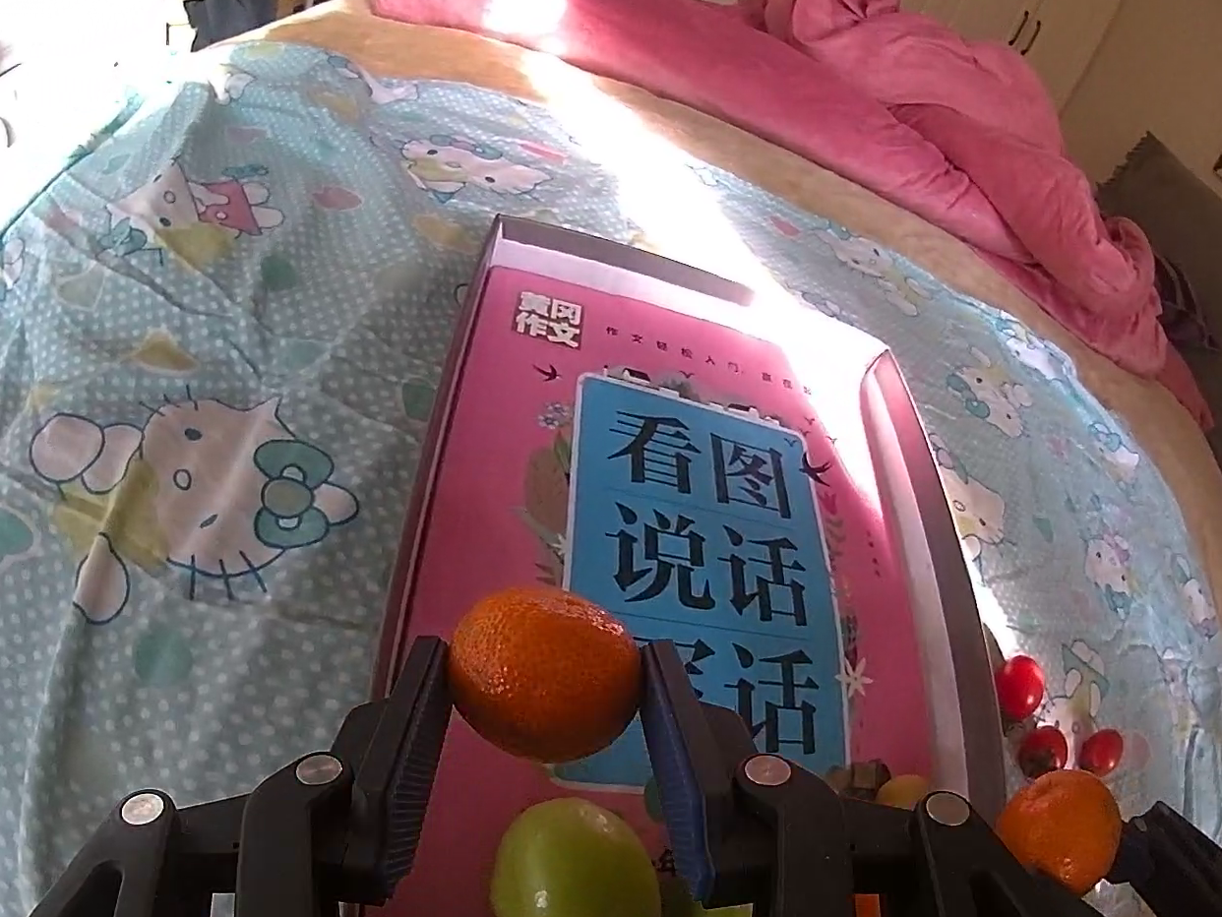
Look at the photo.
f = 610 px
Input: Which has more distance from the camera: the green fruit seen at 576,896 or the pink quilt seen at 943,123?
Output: the pink quilt
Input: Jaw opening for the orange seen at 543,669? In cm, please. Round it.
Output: 4 cm
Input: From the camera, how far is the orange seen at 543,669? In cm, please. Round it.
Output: 10 cm
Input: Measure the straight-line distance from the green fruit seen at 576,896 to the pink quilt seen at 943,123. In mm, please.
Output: 974 mm
